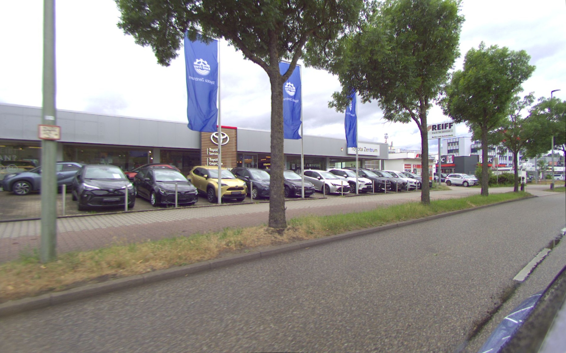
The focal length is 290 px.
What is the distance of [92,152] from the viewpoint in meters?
26.2

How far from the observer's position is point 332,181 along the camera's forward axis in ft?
60.9

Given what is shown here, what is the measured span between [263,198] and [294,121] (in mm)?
4208

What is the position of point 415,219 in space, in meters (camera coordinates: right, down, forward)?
(4.29, 1.42, 9.25)

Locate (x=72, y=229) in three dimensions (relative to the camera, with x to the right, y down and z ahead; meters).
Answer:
(-5.03, 1.32, 7.13)

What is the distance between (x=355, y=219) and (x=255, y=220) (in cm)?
289

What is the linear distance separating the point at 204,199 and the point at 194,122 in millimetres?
4024

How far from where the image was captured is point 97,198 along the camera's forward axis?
988 cm

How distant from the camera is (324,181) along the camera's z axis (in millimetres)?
18928

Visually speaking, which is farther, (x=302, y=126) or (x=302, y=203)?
(x=302, y=126)

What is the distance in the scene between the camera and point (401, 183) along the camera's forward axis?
23002 mm

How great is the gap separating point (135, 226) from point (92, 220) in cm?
176

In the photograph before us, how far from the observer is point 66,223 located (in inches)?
310

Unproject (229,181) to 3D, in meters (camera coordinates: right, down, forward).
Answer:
(-2.26, 0.38, 13.40)

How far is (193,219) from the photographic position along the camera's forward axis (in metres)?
8.89

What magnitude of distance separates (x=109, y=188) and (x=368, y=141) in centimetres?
2296

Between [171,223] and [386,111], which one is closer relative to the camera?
[171,223]

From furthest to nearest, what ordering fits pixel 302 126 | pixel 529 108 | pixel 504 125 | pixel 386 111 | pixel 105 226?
pixel 529 108
pixel 504 125
pixel 302 126
pixel 386 111
pixel 105 226

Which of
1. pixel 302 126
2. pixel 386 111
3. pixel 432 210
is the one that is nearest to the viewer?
pixel 432 210

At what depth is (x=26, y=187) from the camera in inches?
525

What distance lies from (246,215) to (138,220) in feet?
10.7

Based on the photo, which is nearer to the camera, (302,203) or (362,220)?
(362,220)

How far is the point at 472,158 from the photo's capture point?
6764 centimetres
